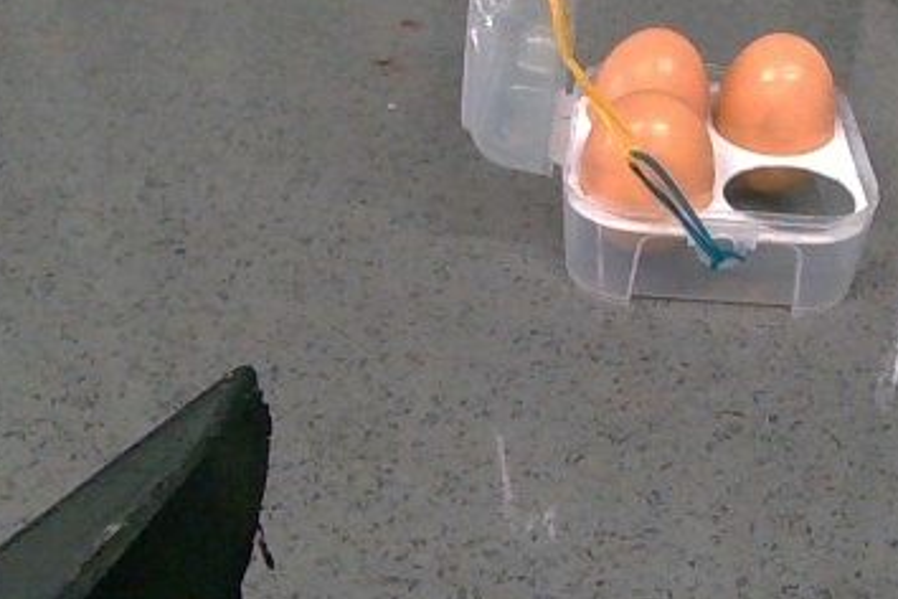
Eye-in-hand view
Operator question: is the box at pixel (526, 115) to the gripper's left in this view?
yes
Measured only along the gripper's pointing direction, how far away from the fingertips is the box at pixel (526, 115)? In centimetres, please. Just the number.
19.6
